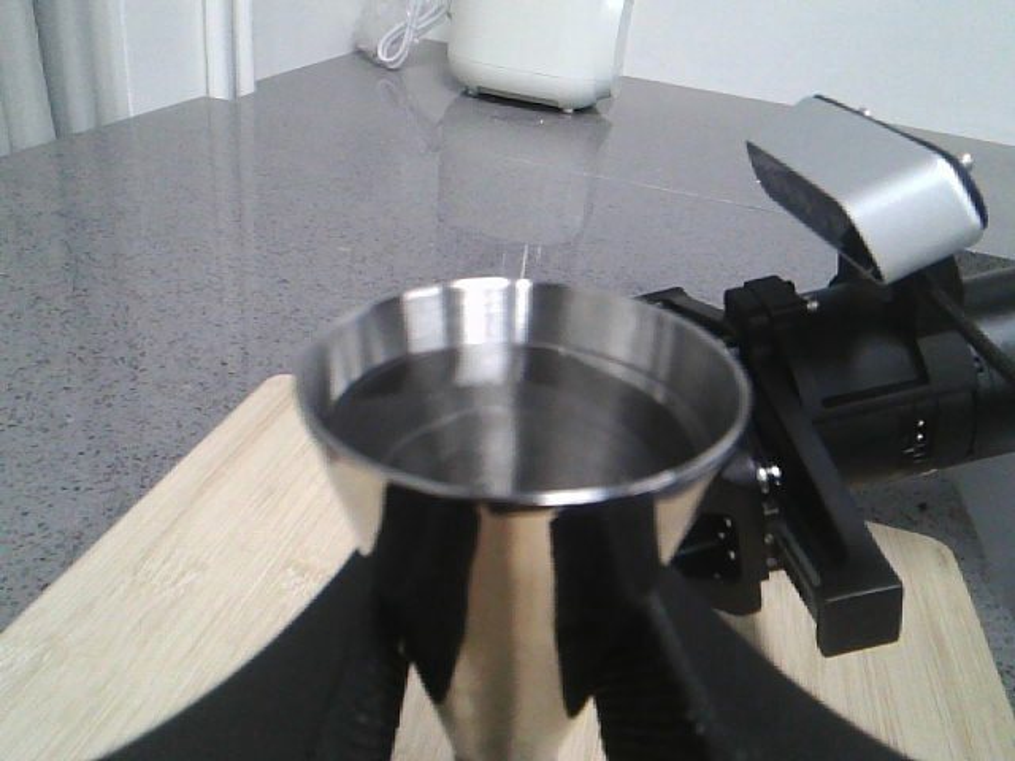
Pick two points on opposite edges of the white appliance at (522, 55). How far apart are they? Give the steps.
Real size ≈ 20.8 cm
Endpoints: (449, 55), (622, 55)
Size in the image = 622 - 449 = 173 px
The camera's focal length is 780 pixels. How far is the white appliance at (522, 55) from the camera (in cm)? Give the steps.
Distance = focal length · real size / size in the image = 780 · 20.8 / 173 = 93.8 cm
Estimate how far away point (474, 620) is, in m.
0.077
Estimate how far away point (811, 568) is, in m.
0.189
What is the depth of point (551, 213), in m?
0.626
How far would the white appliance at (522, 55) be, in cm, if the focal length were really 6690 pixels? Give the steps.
Distance = focal length · real size / size in the image = 6690 · 20.8 / 173 = 804.3 cm
